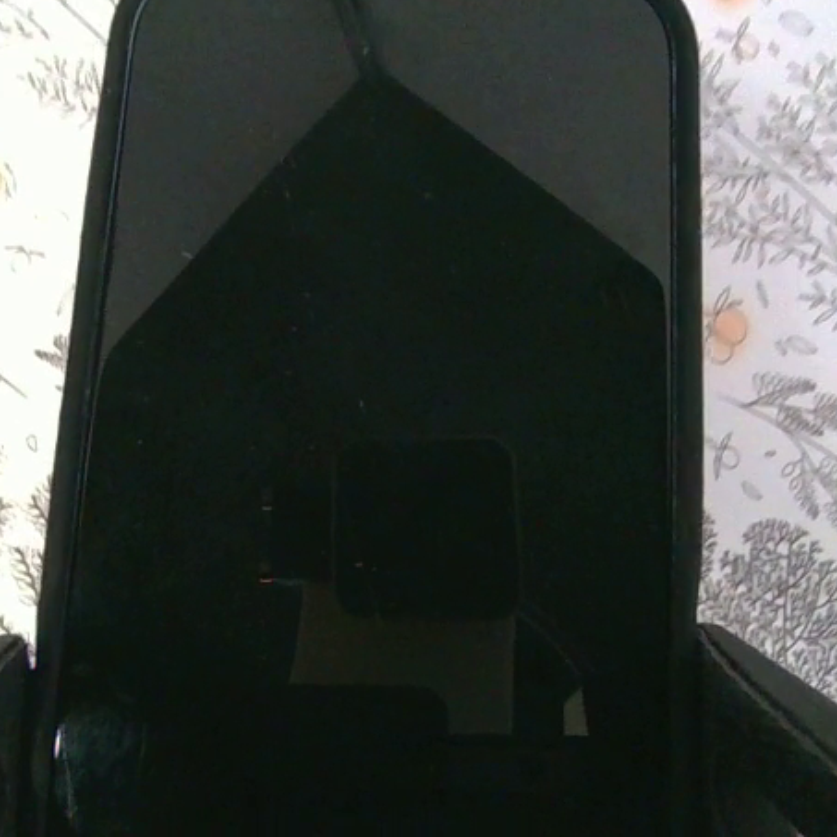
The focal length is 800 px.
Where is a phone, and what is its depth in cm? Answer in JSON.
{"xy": [368, 605], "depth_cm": 8.6}
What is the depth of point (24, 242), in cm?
19.7
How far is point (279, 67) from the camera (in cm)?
9.6
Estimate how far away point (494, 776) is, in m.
0.08
